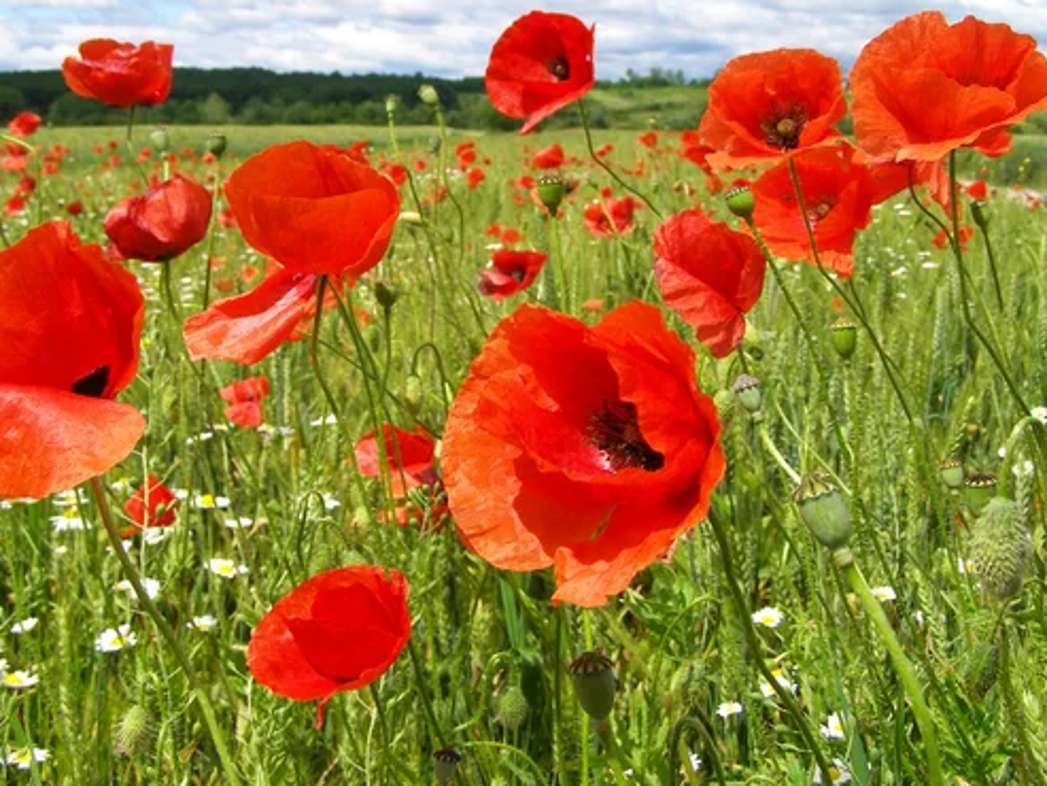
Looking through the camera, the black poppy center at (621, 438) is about 0.394 m away.
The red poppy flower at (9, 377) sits 0.392 m from the camera.
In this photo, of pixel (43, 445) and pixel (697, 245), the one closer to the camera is pixel (43, 445).
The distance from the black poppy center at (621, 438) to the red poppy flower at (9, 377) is 0.128 m.
